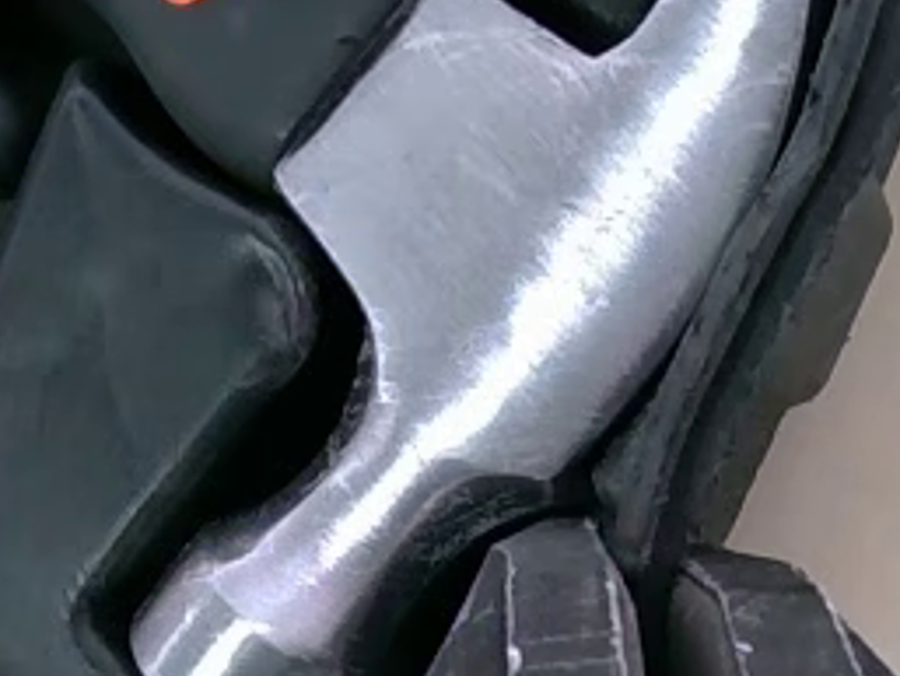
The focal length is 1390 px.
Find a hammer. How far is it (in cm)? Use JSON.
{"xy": [555, 260], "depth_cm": 10.4}
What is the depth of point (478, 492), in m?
0.11
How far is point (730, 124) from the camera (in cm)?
10.0
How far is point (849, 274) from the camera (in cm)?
10.5
